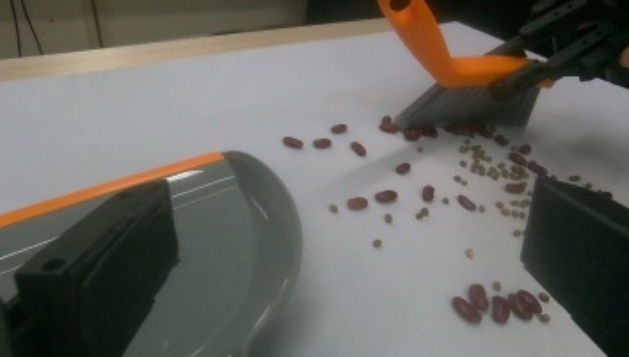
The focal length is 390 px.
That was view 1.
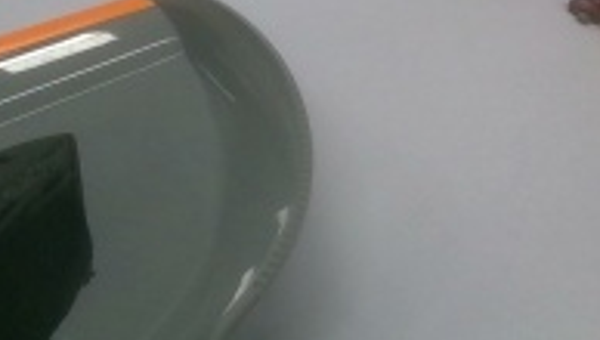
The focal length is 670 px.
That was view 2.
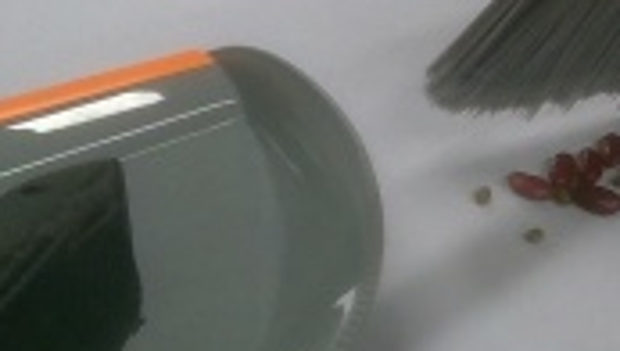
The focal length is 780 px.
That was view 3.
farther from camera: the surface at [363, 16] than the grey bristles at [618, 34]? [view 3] Yes.
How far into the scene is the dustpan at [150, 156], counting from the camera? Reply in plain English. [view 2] Along the camera's viewing axis, the dustpan at [150, 156] is 198 mm out.
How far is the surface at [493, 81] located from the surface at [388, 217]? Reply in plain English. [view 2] A straight line from the surface at [493, 81] to the surface at [388, 217] would be 78 mm long.
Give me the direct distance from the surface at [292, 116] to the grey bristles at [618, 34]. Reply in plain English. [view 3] The segment joining the surface at [292, 116] and the grey bristles at [618, 34] has a length of 98 mm.
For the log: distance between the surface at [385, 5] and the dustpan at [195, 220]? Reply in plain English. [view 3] A straight line from the surface at [385, 5] to the dustpan at [195, 220] would be 139 mm long.
